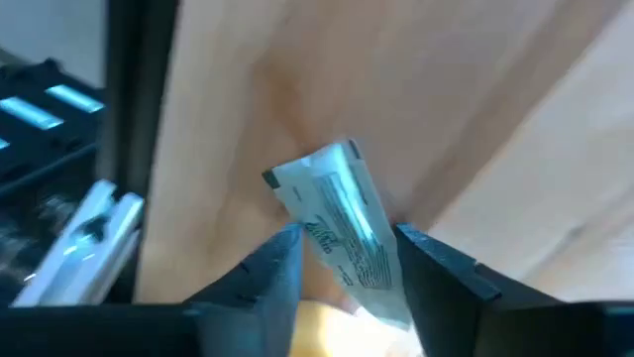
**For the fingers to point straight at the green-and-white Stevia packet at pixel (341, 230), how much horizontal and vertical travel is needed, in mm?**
5mm left and 8mm up.

